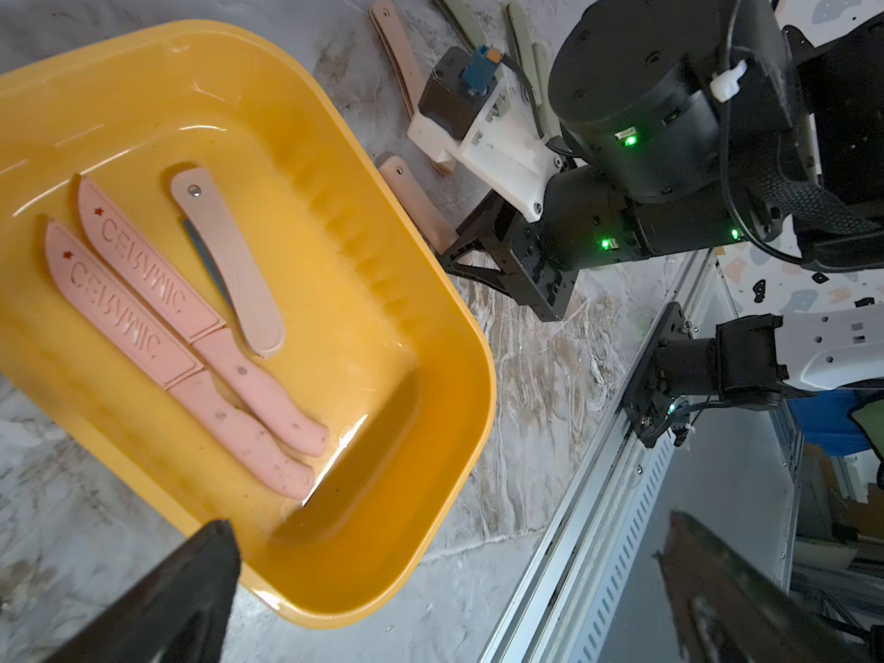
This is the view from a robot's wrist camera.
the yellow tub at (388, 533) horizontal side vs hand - left
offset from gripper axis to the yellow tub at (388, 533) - 0.03 m to the left and 0.12 m down
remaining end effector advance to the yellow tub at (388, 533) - 0.09 m
